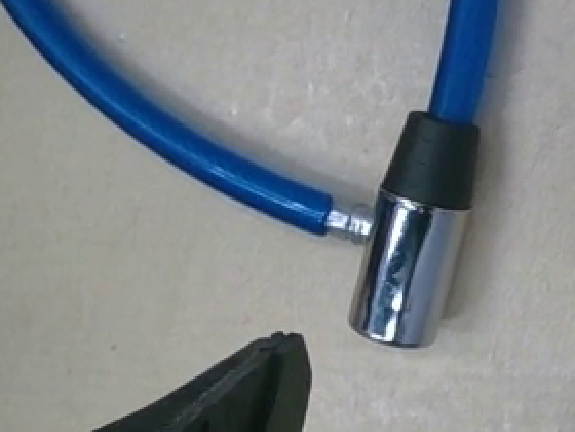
Estimate the camera's range to point (235, 412). [centimeters] A rough figure will do.
Roughly 12 cm.
So how far away from us is point (333, 142) in this picture in centimeters? A rough figure will do.
Roughly 26 cm.
I'd like to know the distance between point (294, 5) and point (255, 114). [centimeters] A rough figure will do.
Roughly 3 cm.
Is point (497, 202) out past 19 cm from the camera? Reply YES or NO.
YES.
How far does point (263, 116) sit from point (497, 202) in centimeters? A rough figure will do.
Roughly 7 cm.
Depth estimate for point (294, 5), please. [centimeters] A rough figure will do.
Roughly 26 cm.
Checking: how far is point (79, 105) from point (333, 142) in centimeters? A rough figure will do.
Roughly 9 cm.
Looking at this photo, what's the depth of point (255, 114) in centimeters? A rough figure will do.
Roughly 27 cm.
